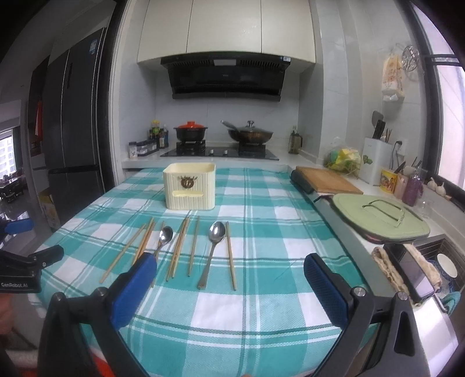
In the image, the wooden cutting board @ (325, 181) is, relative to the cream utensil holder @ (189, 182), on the right.
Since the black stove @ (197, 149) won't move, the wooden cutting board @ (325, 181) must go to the left in the image to meet it.
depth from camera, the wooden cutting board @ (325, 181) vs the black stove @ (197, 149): closer
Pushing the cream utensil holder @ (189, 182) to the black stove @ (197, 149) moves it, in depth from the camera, farther
